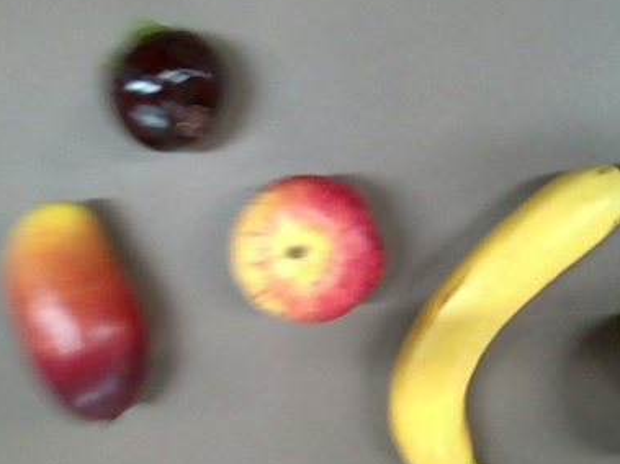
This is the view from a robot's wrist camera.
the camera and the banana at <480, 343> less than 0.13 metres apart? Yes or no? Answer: no
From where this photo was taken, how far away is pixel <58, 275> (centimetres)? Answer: 31.6 centimetres
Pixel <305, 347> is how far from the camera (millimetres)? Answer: 356 millimetres
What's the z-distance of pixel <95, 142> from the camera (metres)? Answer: 0.359 metres
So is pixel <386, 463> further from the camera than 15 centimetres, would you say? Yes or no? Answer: yes
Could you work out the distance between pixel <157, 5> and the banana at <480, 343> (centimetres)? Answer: 24.4 centimetres
